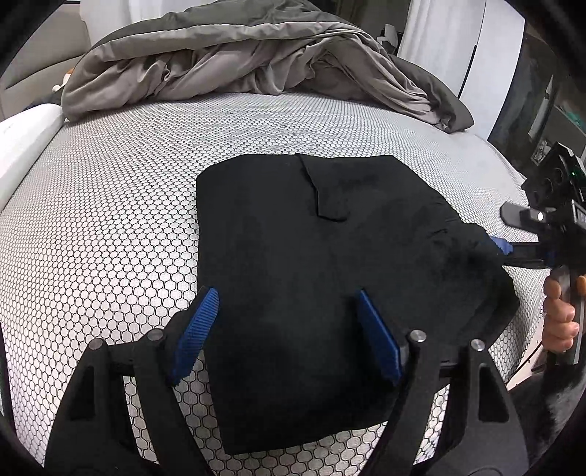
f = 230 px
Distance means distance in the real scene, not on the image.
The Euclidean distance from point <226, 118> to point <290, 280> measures fourteen inches.
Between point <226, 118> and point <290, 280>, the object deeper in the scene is point <226, 118>.
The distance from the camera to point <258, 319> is five inches.
